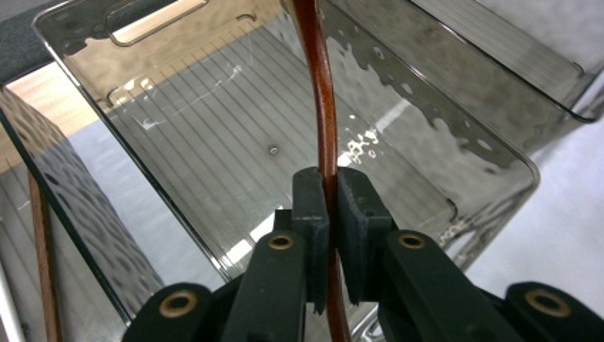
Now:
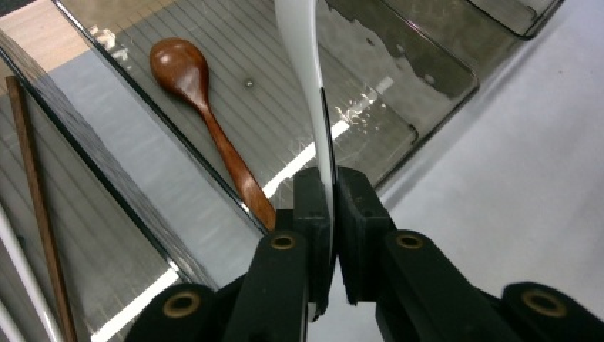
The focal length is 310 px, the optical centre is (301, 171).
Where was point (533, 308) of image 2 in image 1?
on the gripper
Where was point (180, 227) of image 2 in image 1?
hidden
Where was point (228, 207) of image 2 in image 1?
hidden
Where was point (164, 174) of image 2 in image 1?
[181, 253]
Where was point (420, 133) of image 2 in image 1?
[460, 209]
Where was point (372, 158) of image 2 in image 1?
hidden
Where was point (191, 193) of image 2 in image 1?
[209, 275]
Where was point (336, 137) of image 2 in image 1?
hidden
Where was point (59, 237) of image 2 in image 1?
[65, 325]
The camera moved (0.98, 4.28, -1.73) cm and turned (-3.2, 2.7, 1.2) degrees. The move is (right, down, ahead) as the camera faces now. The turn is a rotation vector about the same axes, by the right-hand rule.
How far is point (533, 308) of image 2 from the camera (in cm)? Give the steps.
Same point in image 1: it moves with the camera, so can't triangulate
Depth by eye: about 5.4 cm
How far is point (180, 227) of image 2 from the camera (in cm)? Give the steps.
Same point in image 1: hidden, so can't triangulate
Depth by eye: about 21.2 cm
